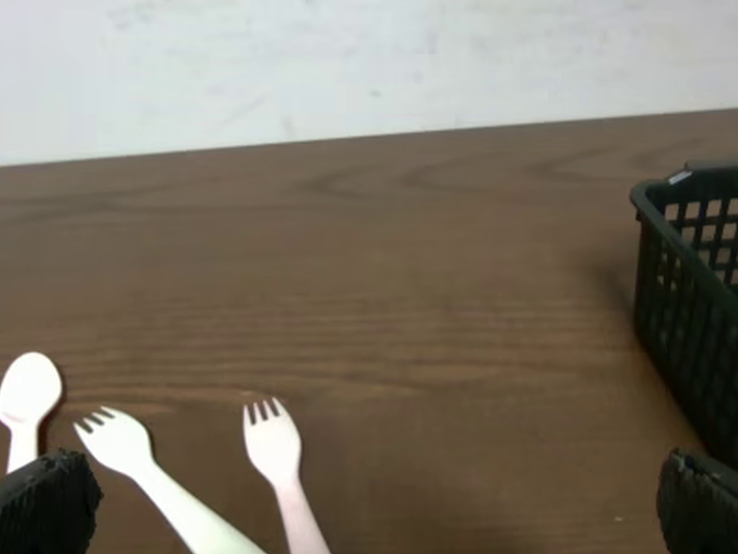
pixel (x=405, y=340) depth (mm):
357
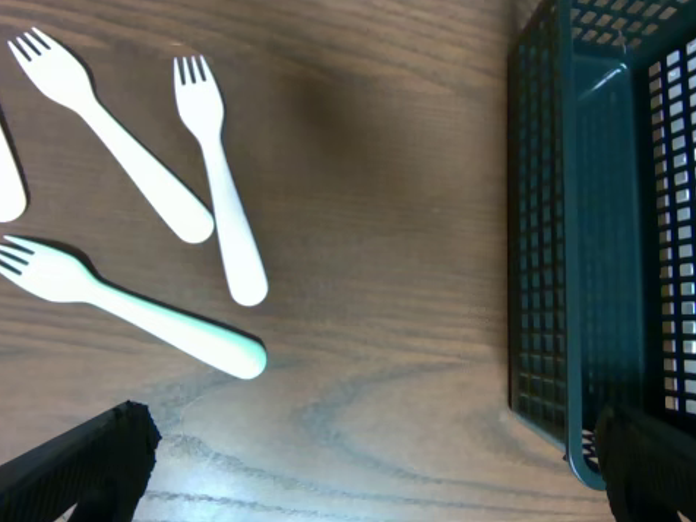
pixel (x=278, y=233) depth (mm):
292
